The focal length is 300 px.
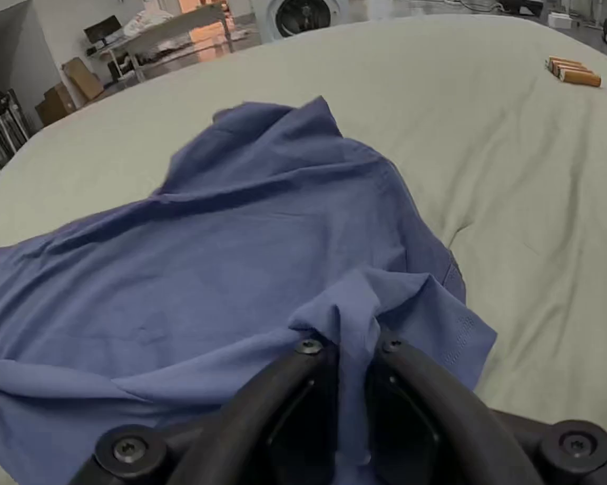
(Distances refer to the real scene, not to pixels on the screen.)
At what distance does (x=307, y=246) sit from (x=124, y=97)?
3.107ft

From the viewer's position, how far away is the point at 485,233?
18.4 centimetres

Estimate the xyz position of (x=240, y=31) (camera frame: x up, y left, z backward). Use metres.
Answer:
(3.653, 1.280, -4.381)

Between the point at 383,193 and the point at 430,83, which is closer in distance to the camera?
the point at 383,193

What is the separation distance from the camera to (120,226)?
26.7 centimetres

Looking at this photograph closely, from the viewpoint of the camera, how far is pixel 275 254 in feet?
0.538

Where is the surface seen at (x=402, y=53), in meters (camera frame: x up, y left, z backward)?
(0.345, -0.173, -0.451)

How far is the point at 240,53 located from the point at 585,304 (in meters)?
0.893

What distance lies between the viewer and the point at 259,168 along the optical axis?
0.266m

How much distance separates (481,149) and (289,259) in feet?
0.703

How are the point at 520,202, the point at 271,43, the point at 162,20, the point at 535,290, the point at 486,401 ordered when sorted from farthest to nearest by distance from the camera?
the point at 162,20 → the point at 271,43 → the point at 520,202 → the point at 535,290 → the point at 486,401

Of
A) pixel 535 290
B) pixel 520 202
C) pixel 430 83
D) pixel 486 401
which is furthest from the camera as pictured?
pixel 430 83

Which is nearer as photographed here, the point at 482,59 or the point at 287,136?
the point at 287,136

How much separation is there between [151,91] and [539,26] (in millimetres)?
1131

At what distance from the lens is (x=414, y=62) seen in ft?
1.336

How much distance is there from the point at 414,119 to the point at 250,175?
0.622 ft

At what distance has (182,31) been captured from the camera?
5.033ft

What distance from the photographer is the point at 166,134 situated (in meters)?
0.441

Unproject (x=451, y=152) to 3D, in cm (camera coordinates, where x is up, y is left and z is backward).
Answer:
(8.2, -13.7, -24.6)

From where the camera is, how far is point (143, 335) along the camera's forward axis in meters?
0.155

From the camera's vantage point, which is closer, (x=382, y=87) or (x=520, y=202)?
(x=520, y=202)

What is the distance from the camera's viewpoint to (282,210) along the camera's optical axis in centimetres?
22.5

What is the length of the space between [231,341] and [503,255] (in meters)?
0.173
